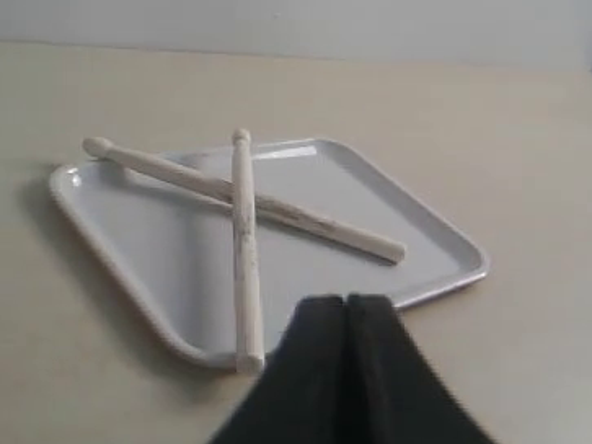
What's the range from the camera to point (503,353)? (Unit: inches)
Depth: 19.4 inches.
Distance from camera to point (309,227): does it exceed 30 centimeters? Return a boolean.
true
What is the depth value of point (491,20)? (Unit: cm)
Depth: 92.8 centimeters.
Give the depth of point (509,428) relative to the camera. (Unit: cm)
Roughly 44.1 centimeters.
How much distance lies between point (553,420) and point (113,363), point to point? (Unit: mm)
That's roughly 240 millimeters.
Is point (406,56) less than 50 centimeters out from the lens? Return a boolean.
false
